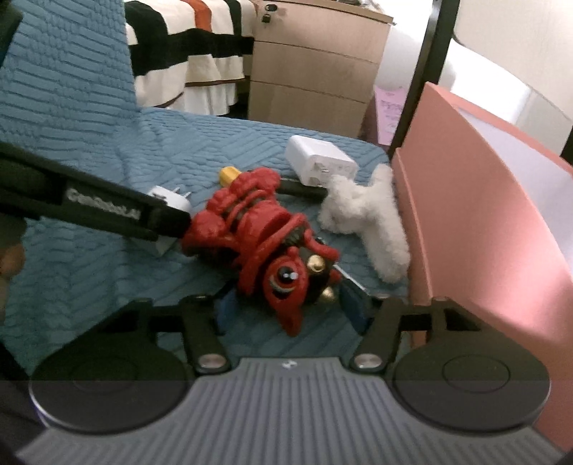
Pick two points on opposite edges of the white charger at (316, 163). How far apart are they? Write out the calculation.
Real size ~ 7.0 cm
Endpoints: (285, 156), (357, 172)
Size in pixels = sqrt((357 - 285)**2 + (172 - 156)**2) = 74 px
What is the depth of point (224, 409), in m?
0.042
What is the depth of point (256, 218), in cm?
14.2
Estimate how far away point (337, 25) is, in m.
0.621
